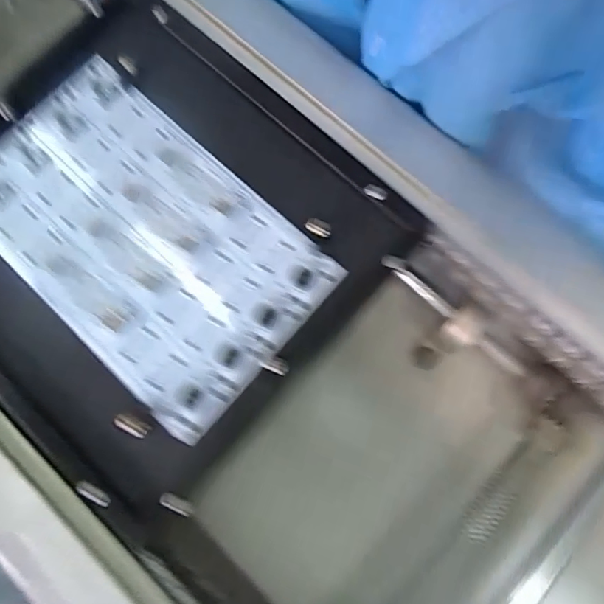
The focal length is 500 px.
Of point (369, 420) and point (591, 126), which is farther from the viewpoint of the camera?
point (369, 420)

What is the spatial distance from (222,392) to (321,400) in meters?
0.11

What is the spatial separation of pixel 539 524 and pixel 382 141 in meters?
0.27

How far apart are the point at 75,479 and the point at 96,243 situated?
0.431 feet

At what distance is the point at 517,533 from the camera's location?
346mm

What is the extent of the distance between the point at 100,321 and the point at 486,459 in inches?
10.73

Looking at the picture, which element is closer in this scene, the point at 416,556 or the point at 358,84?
the point at 358,84

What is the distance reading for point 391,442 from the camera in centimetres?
37.5

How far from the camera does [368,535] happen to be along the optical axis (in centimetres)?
36.1

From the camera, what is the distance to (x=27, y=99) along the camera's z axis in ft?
0.99

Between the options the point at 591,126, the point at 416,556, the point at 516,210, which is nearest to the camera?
the point at 591,126

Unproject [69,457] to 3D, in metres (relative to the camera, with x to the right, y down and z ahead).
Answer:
(-0.129, 0.085, 0.285)

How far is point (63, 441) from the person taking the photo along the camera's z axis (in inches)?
11.33

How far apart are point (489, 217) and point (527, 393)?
0.461ft

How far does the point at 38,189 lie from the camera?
30.1 cm

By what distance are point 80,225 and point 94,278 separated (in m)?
0.04

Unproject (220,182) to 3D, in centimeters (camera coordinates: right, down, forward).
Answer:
(-5.0, -7.3, 29.7)

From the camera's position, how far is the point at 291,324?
0.29 m

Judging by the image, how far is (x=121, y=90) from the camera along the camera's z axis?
1.006ft

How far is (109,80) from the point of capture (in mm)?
309

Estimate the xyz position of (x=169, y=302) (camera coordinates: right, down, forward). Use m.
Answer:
(-0.077, -0.001, 0.289)

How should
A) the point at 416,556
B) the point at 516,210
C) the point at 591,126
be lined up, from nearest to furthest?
the point at 591,126 → the point at 516,210 → the point at 416,556

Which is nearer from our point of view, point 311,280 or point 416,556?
point 311,280
